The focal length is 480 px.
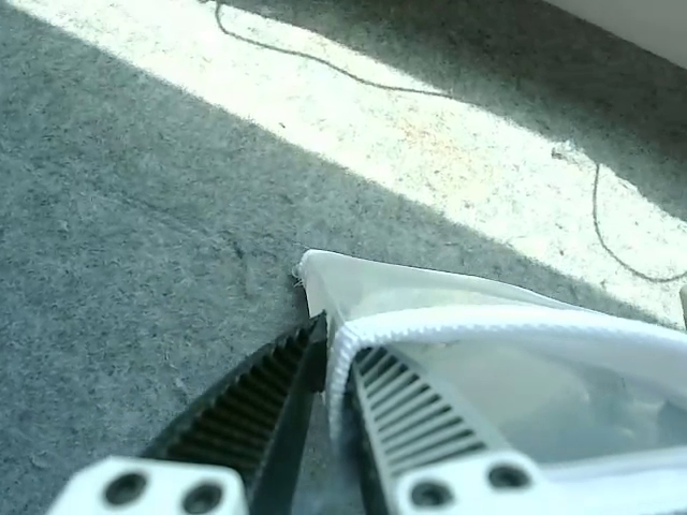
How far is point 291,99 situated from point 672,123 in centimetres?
30.8

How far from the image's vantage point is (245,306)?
30.0 cm

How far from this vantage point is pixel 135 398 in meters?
0.277

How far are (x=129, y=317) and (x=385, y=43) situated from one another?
0.872 feet

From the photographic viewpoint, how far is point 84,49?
328mm

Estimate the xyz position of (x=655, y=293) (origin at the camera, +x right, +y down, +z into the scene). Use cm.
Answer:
(22.5, 2.7, 35.0)

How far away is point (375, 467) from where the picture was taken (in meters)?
0.084

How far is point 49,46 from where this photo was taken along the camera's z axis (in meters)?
0.324

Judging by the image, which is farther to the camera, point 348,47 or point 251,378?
point 348,47

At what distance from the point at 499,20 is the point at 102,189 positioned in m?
0.325

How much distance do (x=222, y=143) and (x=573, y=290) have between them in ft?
0.860

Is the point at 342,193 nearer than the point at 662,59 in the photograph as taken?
Yes

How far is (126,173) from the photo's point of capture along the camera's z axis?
12.22 inches

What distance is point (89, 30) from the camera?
1.089ft

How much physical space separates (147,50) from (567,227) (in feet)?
1.054

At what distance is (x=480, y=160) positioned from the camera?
1.166ft

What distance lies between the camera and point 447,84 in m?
0.368

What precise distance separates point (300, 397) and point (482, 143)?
297 mm

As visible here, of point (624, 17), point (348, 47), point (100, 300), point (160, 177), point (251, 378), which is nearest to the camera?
point (251, 378)

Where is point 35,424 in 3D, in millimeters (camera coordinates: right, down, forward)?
(-168, 92, 266)

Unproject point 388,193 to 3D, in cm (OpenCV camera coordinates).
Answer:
(3.1, -4.4, 33.6)

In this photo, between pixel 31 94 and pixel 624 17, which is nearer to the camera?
pixel 31 94

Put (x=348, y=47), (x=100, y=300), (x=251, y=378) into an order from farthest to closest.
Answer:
(x=348, y=47) → (x=100, y=300) → (x=251, y=378)
